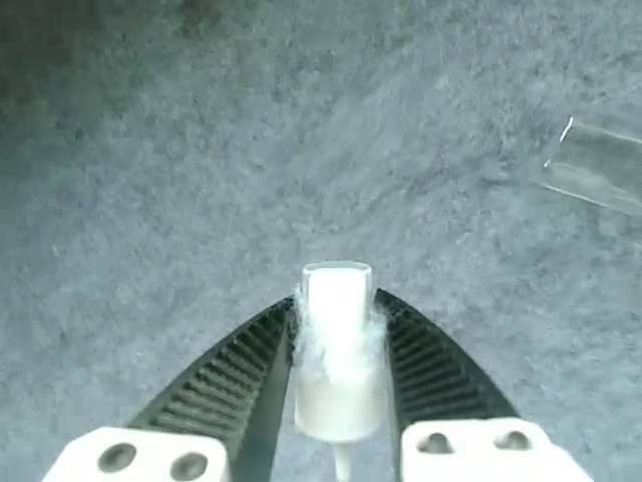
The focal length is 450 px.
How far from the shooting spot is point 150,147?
28.5cm

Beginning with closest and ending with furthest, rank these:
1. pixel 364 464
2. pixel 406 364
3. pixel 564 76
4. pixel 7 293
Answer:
pixel 406 364, pixel 564 76, pixel 364 464, pixel 7 293

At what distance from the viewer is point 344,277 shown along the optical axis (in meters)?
0.12

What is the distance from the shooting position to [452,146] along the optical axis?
248 mm

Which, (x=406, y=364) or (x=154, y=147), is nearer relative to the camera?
(x=406, y=364)

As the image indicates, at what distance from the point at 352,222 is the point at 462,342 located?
0.09 m

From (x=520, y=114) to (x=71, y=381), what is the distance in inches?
13.09

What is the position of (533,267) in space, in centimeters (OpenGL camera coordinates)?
(11.5, -1.5, -24.7)

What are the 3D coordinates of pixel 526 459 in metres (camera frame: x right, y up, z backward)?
(0.032, -0.034, -0.070)

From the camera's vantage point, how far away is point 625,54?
0.23 m

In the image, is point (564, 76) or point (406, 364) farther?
point (564, 76)

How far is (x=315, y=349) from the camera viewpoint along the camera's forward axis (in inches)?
4.67

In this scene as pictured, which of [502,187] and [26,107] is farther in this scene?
[26,107]

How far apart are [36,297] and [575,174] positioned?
34.7 cm

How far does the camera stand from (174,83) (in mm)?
278

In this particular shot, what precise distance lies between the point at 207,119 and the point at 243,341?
0.20m

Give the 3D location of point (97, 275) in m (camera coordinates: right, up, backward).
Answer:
(-0.149, -0.023, -0.304)

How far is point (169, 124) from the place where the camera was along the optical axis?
0.923ft

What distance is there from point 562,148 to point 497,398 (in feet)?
0.63

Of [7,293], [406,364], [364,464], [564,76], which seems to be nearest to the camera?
[406,364]

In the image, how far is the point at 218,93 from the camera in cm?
27.3

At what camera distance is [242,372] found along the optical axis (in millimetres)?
100

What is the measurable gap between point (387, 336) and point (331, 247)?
0.506 ft
